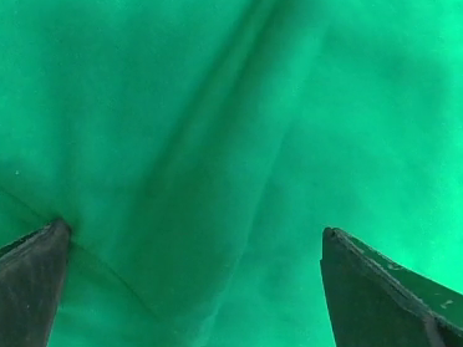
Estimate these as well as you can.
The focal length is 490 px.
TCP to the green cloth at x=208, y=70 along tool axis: 0.033 m.
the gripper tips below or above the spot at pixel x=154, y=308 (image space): Above.
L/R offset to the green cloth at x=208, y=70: Right by 0.005 m.
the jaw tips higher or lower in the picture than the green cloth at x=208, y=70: Lower.
